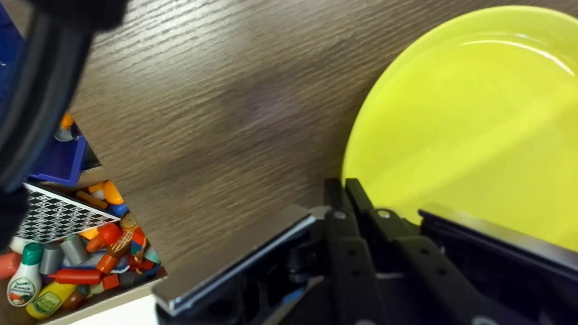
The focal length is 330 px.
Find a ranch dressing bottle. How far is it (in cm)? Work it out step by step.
Position in the image: (25, 283)
Edge pixels: (15, 306), (42, 245)
Size in the image = sqrt((42 - 15)**2 + (306 - 245)**2) = 67 px
Actual size ~ 14.9 cm
Depth = focal length * actual size / size in the image = 330 * 14.9 / 67 = 73.4 cm
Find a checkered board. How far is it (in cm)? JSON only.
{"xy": [59, 217], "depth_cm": 66.3}
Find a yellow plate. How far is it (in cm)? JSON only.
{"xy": [462, 143], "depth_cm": 19.4}
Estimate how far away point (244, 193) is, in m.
0.187
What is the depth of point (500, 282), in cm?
10.7
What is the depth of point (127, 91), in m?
0.169
